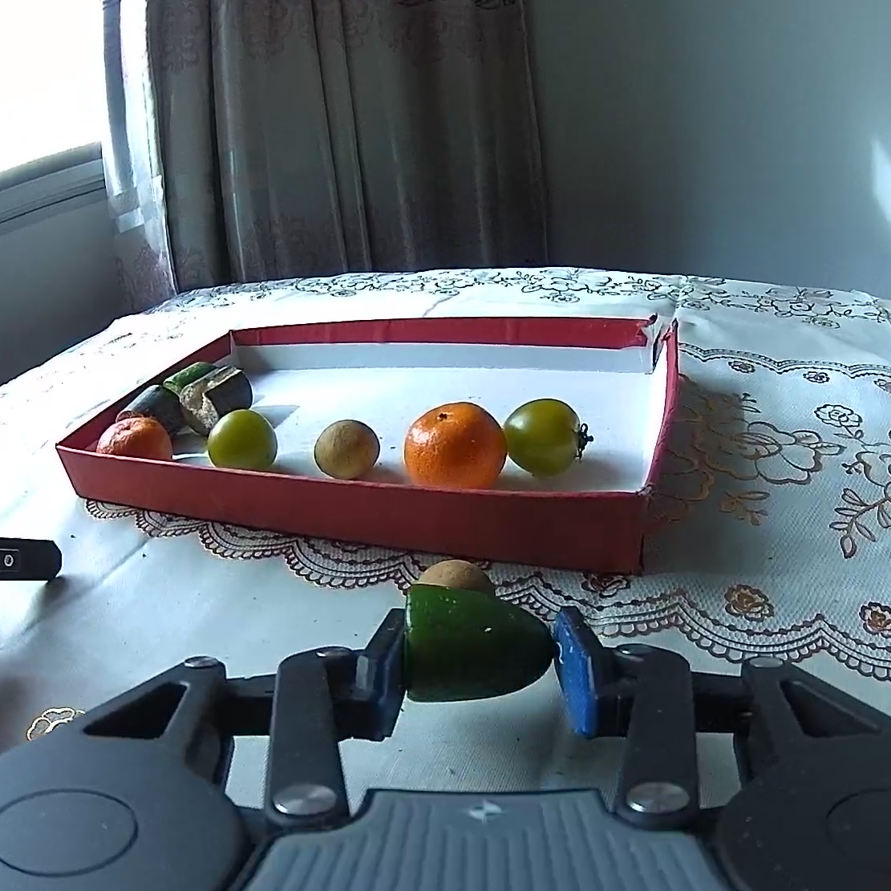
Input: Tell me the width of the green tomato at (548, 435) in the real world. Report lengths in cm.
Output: ~3.4 cm
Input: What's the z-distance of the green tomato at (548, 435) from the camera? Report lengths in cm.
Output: ~25.4 cm
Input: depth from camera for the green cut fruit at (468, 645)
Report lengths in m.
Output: ~0.118 m
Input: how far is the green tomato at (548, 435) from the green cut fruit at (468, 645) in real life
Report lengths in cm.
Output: ~14.9 cm
